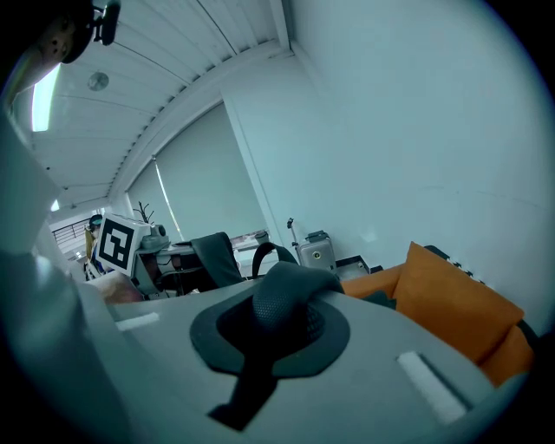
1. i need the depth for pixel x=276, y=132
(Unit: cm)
126.8
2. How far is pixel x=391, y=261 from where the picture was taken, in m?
0.903
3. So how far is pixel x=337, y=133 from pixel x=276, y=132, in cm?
64.4
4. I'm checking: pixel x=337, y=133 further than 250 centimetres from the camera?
no
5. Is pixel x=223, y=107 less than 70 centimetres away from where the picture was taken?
no
